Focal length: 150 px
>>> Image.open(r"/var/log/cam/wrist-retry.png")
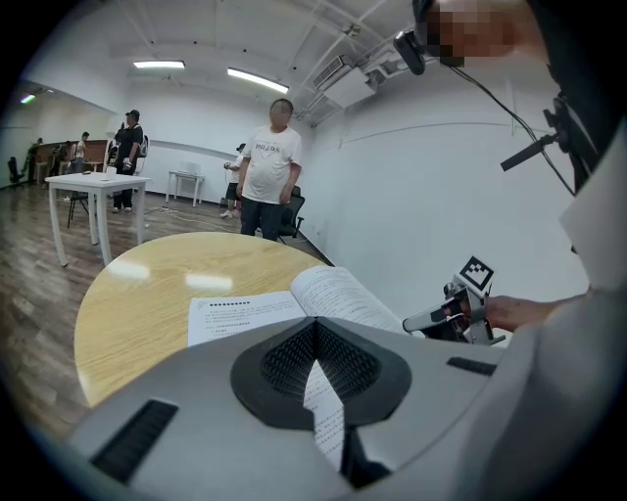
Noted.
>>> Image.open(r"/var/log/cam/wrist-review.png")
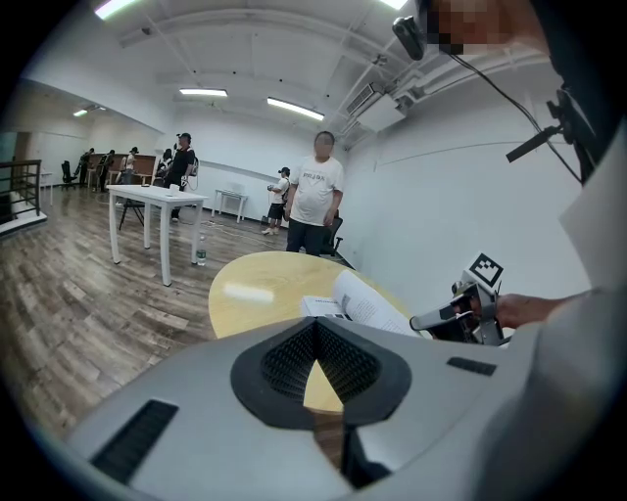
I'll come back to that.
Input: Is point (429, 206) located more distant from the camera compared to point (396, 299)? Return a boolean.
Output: true
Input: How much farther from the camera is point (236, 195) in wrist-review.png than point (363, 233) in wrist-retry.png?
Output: 153 cm
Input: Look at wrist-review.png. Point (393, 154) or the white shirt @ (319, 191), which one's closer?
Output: the white shirt @ (319, 191)
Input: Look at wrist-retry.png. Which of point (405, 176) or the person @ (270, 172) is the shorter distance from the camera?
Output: the person @ (270, 172)
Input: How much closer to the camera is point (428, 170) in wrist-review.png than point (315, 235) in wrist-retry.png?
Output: 135 cm
